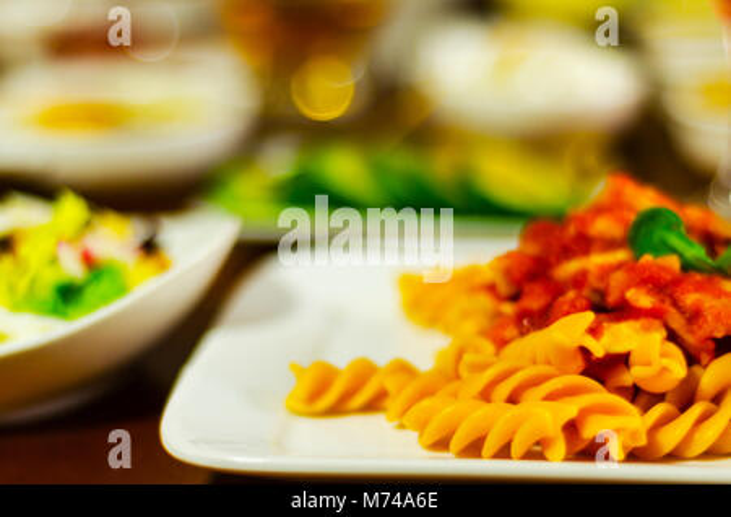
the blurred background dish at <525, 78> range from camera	0.600m
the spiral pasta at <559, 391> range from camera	0.325m
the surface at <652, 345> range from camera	0.319m
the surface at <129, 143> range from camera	0.518m
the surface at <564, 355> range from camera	0.325m
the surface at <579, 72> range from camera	0.600m
